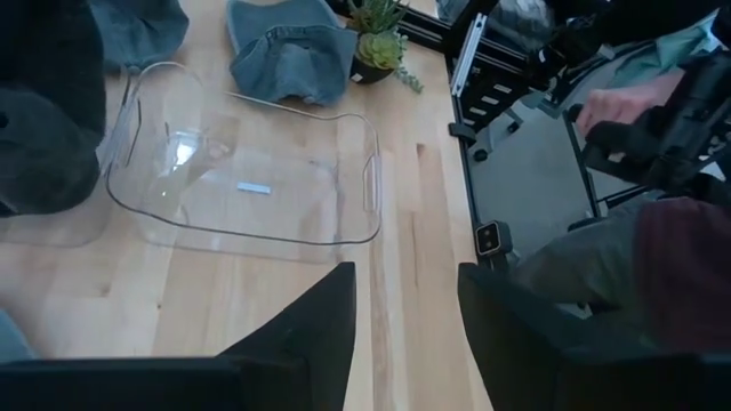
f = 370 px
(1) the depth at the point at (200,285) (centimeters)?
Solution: The camera is 39.5 cm from the point at (200,285).
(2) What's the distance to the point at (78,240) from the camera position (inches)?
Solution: Estimated at 14.4 in.
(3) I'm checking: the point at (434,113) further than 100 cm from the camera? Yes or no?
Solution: no
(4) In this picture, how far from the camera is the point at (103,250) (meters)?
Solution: 0.371 m from the camera.
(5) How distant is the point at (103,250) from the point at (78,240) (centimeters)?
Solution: That's roughly 2.5 cm.
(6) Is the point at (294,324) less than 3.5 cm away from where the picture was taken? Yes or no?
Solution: no
